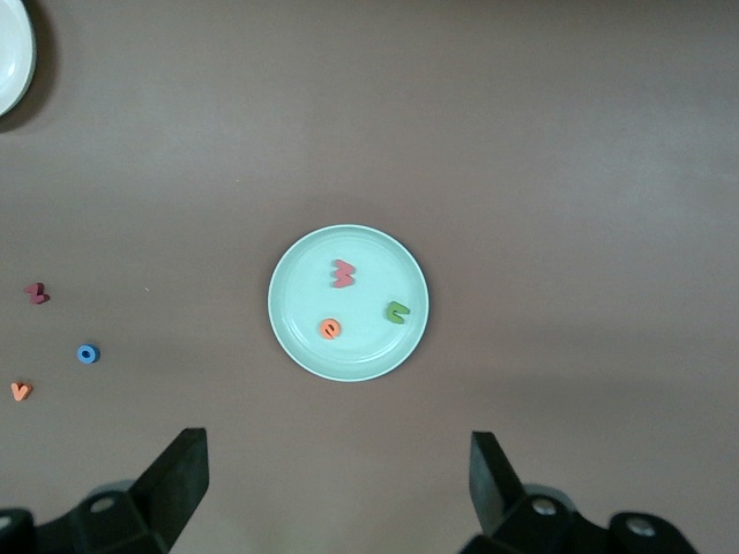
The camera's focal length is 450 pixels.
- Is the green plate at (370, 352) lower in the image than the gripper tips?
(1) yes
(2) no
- (2)
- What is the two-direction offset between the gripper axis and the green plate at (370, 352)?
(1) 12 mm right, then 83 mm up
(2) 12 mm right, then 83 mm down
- (2)
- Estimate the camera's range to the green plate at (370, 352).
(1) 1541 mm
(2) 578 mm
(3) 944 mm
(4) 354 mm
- (2)
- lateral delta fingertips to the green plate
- 12 mm right
